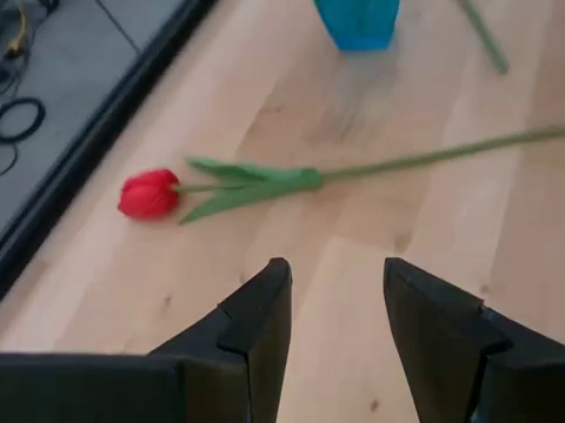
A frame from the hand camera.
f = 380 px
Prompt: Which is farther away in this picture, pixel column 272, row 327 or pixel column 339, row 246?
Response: pixel column 339, row 246

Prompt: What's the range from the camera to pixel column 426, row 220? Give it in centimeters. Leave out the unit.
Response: 22.4

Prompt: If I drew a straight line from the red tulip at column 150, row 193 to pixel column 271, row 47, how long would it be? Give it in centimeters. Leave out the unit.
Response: 17.1

